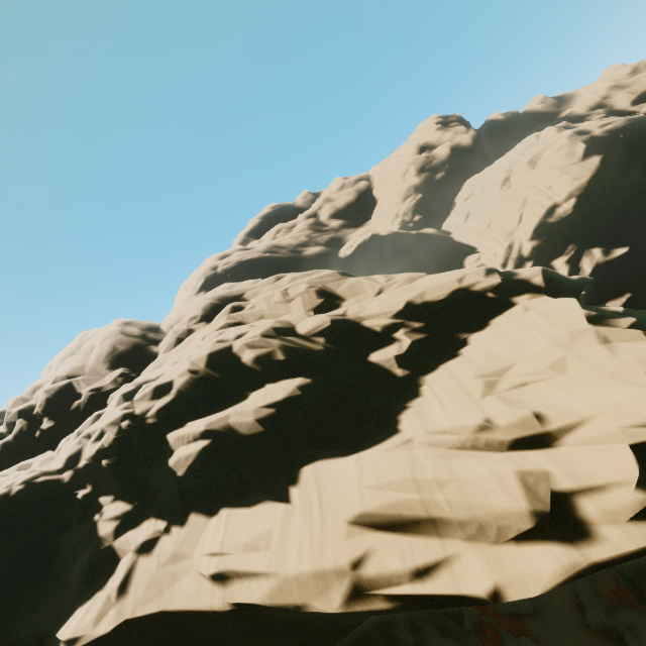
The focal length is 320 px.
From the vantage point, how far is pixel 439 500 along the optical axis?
6.94m

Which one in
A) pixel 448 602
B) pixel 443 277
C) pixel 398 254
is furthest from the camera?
pixel 398 254

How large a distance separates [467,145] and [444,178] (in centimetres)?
993

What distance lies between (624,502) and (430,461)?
3466mm

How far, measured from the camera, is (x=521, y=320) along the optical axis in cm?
1130

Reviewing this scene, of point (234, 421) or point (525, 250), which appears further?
point (525, 250)

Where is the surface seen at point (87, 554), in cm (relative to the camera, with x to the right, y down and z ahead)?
(-790, 777, 1083)

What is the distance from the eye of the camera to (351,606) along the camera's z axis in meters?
6.54

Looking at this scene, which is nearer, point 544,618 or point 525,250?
point 544,618

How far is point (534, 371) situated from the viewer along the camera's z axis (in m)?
9.27

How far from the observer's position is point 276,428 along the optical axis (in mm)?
10656

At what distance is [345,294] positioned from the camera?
54.6 ft

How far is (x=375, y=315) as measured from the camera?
13930 millimetres

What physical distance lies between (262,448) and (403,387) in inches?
203

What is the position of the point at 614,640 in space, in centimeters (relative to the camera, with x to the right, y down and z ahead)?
(1507, 1643, 1672)

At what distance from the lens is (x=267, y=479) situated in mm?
10172

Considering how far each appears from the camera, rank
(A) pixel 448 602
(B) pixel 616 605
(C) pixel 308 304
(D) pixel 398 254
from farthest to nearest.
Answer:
1. (D) pixel 398 254
2. (B) pixel 616 605
3. (C) pixel 308 304
4. (A) pixel 448 602

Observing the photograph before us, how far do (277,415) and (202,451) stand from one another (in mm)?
2755

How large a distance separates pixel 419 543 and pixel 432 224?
66585mm

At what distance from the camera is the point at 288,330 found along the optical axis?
48.2 ft

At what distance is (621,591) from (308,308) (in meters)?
23.3

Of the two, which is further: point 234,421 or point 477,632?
point 477,632

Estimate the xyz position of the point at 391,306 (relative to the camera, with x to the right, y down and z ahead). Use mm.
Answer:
(2900, -709, 13750)
